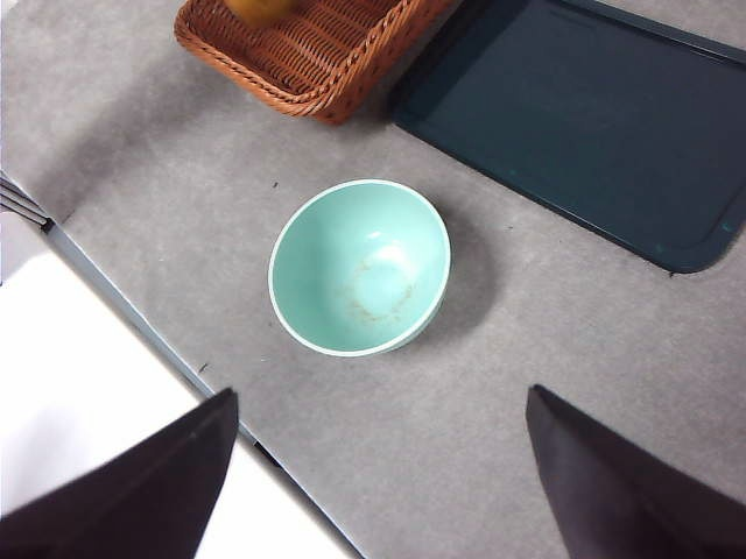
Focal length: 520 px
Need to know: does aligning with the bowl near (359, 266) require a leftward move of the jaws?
Yes.
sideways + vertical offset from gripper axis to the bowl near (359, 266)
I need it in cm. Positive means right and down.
[-1.7, 6.0]
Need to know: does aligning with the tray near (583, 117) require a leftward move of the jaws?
No.
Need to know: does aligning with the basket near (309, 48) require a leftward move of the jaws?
Yes.
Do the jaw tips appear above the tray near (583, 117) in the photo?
No.
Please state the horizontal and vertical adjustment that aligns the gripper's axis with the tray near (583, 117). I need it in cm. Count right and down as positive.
[14.5, -4.3]
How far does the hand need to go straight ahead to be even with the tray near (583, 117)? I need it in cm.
29.3
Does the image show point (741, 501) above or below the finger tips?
Below.
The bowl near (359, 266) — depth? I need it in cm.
38.9
